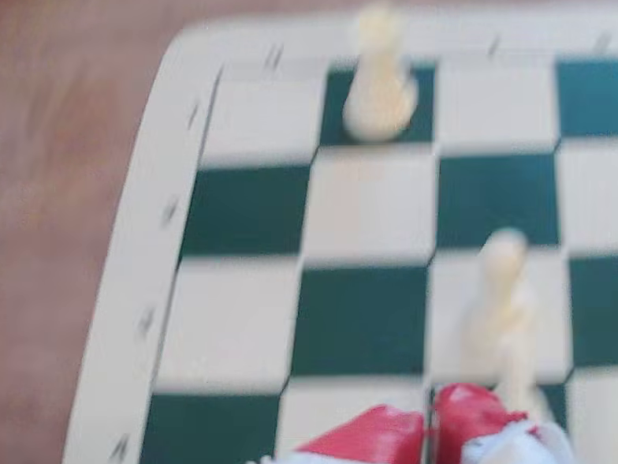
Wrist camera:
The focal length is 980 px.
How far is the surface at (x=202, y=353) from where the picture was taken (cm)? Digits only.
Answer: 26.6
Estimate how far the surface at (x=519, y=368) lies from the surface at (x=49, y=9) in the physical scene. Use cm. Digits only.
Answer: 23.9
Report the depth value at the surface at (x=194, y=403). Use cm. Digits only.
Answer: 25.7
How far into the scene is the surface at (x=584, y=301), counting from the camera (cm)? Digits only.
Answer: 25.5
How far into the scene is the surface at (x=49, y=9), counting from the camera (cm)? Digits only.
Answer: 37.3
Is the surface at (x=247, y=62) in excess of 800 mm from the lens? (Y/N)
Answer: N
